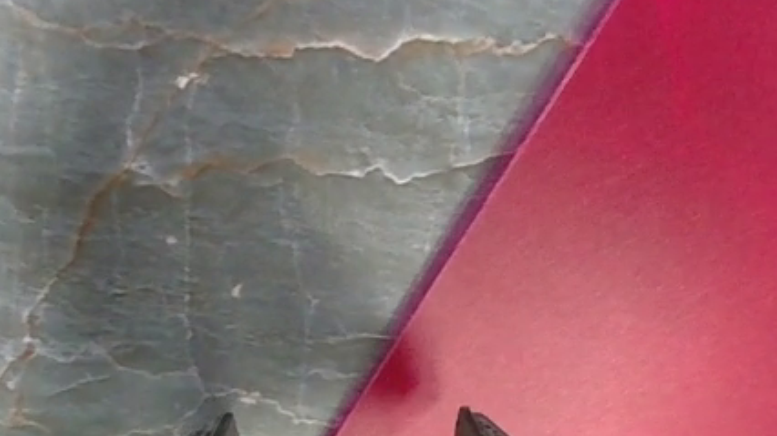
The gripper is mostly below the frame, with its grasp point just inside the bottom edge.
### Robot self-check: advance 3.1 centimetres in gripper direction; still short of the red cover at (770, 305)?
yep

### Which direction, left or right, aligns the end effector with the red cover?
right

